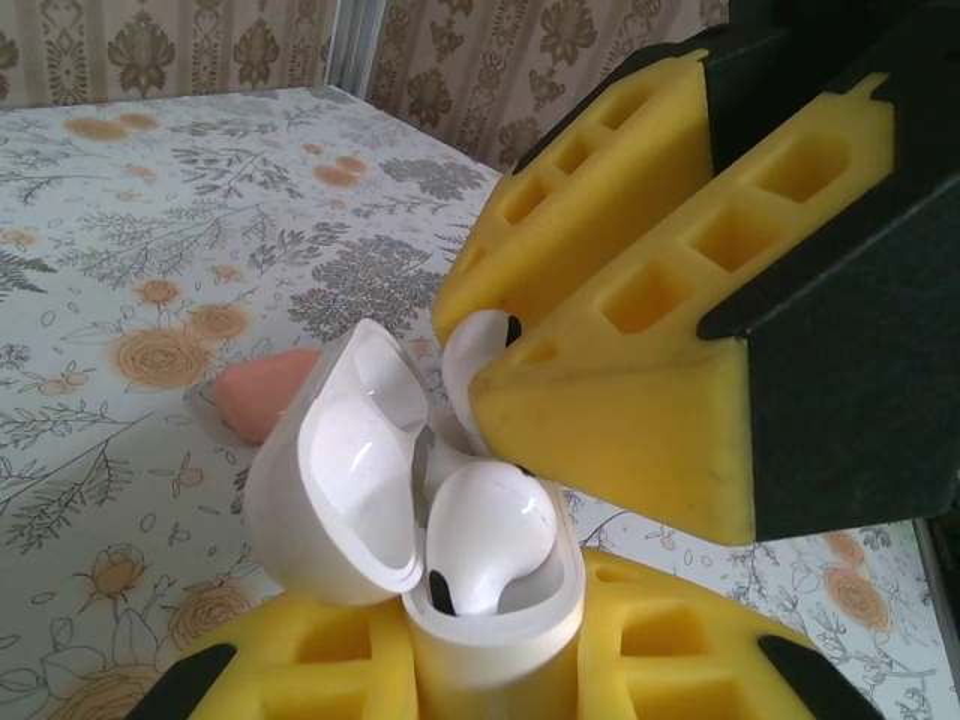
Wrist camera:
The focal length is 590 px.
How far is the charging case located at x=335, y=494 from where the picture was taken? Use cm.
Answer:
6
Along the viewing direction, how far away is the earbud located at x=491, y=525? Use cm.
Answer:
6
